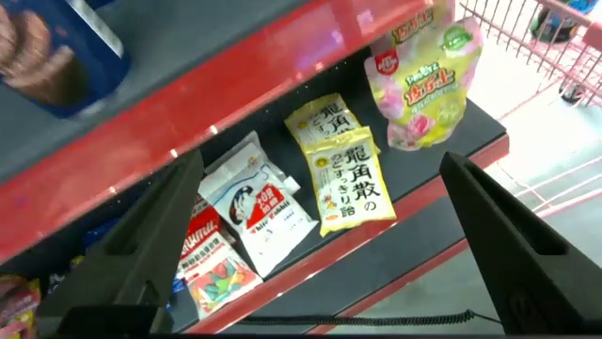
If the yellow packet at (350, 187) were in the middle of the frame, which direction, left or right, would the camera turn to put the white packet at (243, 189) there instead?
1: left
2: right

1

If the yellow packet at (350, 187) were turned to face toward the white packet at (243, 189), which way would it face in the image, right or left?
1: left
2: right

1

